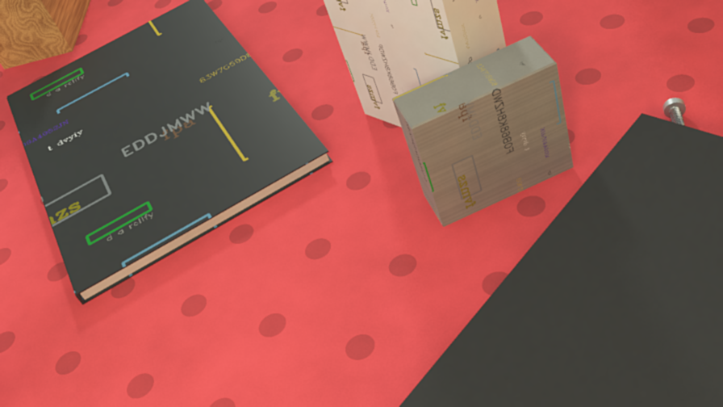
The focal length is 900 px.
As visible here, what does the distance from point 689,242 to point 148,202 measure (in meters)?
0.318

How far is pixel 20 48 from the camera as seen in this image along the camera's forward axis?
0.725m

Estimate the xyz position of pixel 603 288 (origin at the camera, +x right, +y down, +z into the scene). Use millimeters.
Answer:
(104, 36, 386)

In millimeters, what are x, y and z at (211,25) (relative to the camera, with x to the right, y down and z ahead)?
(-112, -133, 677)

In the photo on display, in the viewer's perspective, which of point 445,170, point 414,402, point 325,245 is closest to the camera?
point 414,402

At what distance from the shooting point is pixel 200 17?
69.0 centimetres

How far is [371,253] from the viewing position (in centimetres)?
48.5

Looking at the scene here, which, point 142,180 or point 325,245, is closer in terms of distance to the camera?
point 325,245

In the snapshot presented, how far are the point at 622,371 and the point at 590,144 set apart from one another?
6.74 inches

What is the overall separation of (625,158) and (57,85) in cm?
43.8

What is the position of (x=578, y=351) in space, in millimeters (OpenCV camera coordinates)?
(88, 60, 368)

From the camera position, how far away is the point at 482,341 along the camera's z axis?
38.5cm

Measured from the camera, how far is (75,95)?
662 millimetres

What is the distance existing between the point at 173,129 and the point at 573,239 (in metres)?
0.298

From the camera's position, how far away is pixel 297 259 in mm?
497

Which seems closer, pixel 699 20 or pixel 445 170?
pixel 445 170

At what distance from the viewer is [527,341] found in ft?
1.242

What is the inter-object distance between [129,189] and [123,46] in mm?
171

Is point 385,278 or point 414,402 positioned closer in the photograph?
point 414,402

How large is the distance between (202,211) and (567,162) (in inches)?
8.34

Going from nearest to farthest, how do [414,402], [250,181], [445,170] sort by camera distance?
[414,402]
[445,170]
[250,181]

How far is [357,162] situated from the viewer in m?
0.539

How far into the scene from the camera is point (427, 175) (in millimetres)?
456
